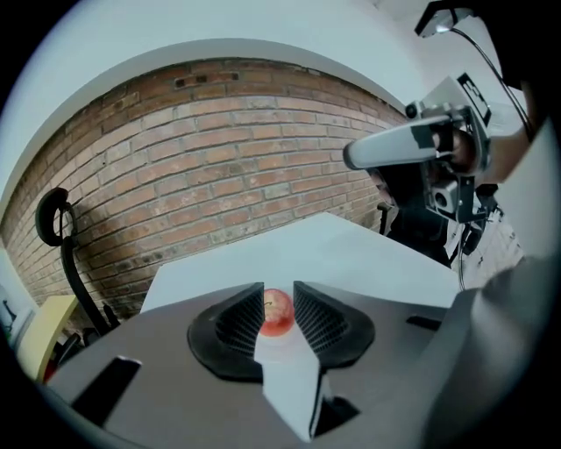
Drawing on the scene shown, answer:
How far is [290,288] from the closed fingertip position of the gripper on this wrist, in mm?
217

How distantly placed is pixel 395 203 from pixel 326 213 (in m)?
0.528

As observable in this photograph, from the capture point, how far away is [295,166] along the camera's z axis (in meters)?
0.521

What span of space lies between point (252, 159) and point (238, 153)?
0.050m

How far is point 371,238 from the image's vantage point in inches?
15.91

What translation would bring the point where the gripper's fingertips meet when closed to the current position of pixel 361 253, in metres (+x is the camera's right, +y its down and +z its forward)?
(0.236, 0.038, 0.246)

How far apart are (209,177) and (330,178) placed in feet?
1.776

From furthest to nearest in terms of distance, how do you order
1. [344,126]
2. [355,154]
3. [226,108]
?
[344,126], [226,108], [355,154]

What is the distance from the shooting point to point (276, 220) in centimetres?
56.5

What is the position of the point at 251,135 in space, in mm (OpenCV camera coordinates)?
(-104, -309, 415)

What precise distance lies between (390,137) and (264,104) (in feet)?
1.666

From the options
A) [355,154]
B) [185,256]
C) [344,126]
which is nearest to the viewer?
[355,154]

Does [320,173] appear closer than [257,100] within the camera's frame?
No

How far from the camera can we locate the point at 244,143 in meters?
0.415

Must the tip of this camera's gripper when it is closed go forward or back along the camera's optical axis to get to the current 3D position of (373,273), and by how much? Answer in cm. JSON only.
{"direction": "forward", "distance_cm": 17.5}

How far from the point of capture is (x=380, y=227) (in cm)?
85.2

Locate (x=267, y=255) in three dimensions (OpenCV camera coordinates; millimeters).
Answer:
(-41, 108, 420)

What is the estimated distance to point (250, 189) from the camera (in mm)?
479

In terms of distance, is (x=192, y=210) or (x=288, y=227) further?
(x=288, y=227)

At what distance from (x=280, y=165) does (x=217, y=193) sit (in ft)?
0.857

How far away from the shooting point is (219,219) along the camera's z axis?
465 millimetres

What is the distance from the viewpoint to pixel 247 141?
41.8 centimetres

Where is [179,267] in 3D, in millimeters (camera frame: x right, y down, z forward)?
(-362, 163, 393)

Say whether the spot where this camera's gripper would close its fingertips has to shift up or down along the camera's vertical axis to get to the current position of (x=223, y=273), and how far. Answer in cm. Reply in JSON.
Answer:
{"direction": "down", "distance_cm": 10.0}

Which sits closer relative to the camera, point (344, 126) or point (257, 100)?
point (257, 100)

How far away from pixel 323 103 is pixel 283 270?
0.713 m

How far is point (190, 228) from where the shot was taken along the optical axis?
42.7cm
